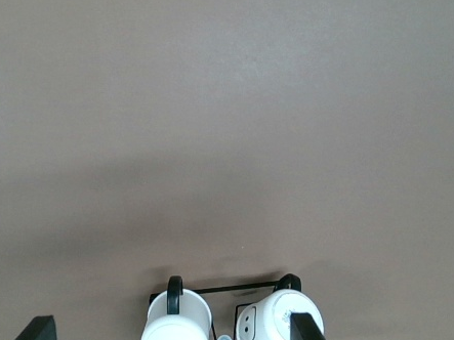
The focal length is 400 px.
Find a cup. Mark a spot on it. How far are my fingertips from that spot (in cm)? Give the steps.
Where the fingertips would meet: pixel (174, 321), depth ≈ 16.4 cm
Cup: pixel (175, 333), depth ≈ 48.9 cm
Ahead = object depth − fingertip depth = 48.9 − 16.4 = 32.5 cm
Right of the fingertips ≈ -2.0 cm
Down from the fingertips ≈ 13.4 cm
Total distance = √(ahead² + right² + down²) = √(32.5² + (-2.0)² + 13.4²) = 35.2 cm
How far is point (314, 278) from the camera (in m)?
0.631
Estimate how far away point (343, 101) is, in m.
0.578
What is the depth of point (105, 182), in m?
0.607
